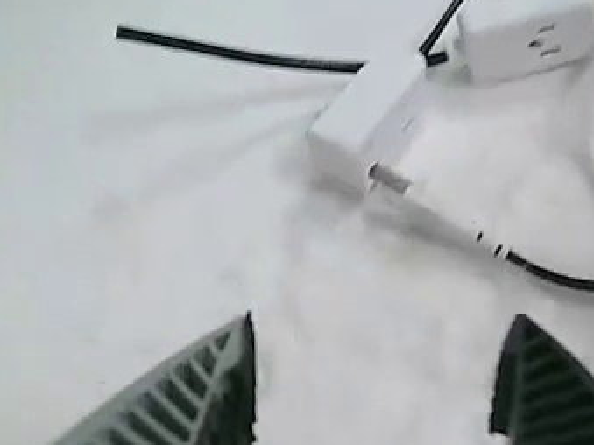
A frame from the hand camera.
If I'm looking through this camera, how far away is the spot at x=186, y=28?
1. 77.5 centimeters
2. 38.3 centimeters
2
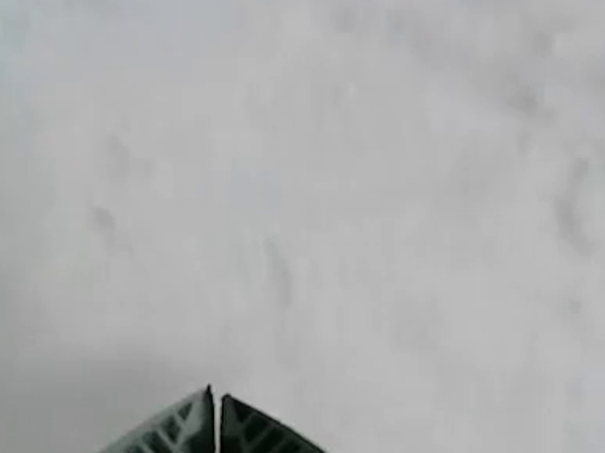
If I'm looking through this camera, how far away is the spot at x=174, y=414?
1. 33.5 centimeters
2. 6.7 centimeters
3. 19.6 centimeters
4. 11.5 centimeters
4
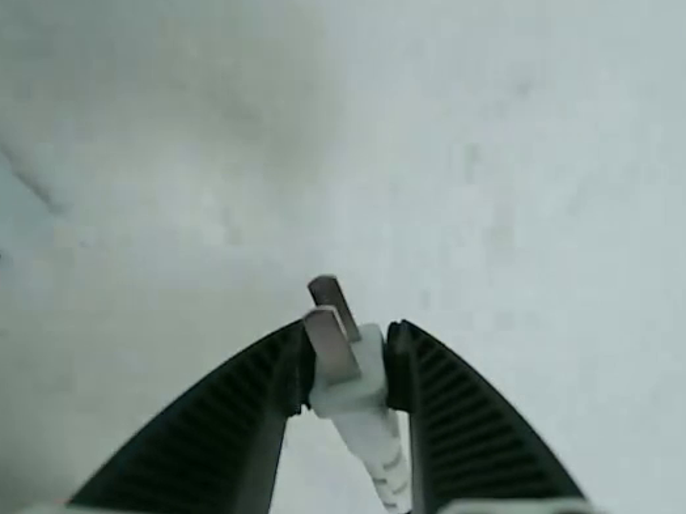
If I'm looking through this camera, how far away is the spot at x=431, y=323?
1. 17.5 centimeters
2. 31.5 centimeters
1
